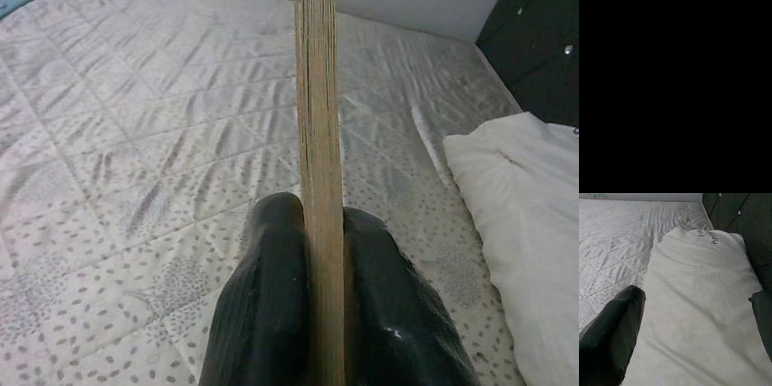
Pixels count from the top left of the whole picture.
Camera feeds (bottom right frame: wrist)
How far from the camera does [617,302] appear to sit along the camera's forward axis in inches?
2.99

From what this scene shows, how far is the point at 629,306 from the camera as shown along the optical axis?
0.249 ft

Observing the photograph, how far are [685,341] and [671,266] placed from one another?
0.197m

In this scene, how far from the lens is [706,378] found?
233mm

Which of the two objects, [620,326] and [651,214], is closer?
[620,326]

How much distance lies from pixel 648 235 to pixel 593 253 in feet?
0.887

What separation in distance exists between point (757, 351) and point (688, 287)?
0.171m

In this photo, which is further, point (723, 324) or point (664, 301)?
point (664, 301)

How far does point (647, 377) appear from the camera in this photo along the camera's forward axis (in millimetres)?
261

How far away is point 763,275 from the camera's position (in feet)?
1.447

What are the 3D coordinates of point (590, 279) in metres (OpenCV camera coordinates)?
(-0.299, -0.035, 0.599)

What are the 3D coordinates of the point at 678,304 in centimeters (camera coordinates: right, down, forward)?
(0.7, 3.0, 31.6)

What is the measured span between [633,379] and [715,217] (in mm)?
823

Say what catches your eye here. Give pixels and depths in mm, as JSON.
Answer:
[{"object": "pillow", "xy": [697, 313], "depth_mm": 293}]

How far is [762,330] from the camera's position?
0.086 m

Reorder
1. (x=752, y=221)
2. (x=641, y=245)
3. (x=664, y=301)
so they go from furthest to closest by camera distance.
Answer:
(x=641, y=245)
(x=752, y=221)
(x=664, y=301)

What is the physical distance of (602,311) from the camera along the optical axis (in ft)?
0.235

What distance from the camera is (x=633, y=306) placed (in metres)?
0.081
